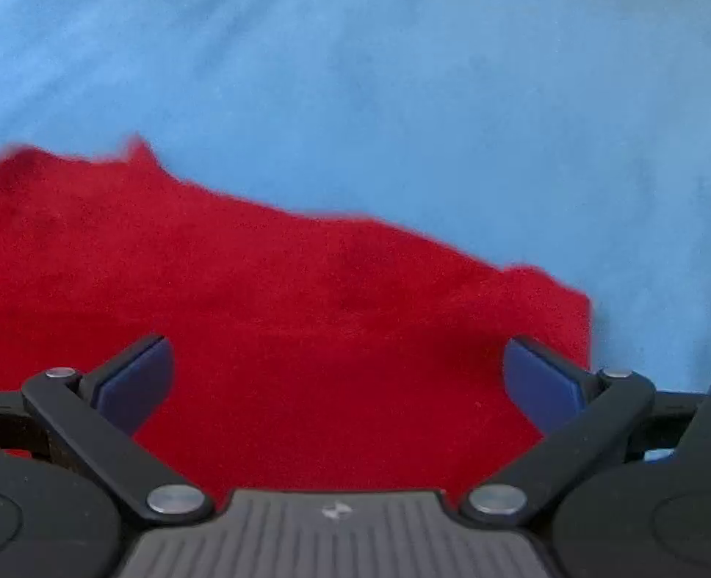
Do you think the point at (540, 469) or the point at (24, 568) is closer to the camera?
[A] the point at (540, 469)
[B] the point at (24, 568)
[B]
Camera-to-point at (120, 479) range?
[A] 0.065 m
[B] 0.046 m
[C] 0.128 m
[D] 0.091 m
[A]
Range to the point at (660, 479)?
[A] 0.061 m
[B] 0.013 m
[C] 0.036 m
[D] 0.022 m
[A]
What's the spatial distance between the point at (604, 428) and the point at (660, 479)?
0.017 m.
